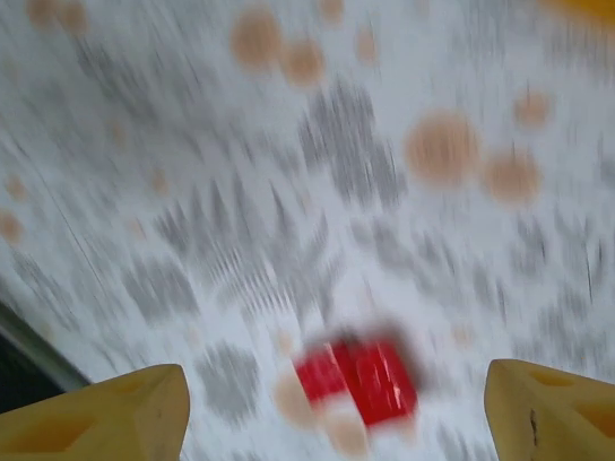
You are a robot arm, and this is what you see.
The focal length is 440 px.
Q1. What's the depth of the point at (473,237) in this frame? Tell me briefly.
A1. The point at (473,237) sits 0.252 meters from the camera.

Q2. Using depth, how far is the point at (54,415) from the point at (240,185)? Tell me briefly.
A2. Measured in 3D, the distance from the point at (54,415) to the point at (240,185) is 0.248 meters.

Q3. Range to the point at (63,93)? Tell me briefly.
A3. The camera sees the point at (63,93) at a depth of 0.376 meters.

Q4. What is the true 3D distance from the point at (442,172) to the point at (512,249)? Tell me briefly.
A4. Taking depth into account, the point at (442,172) and the point at (512,249) are 0.059 meters apart.

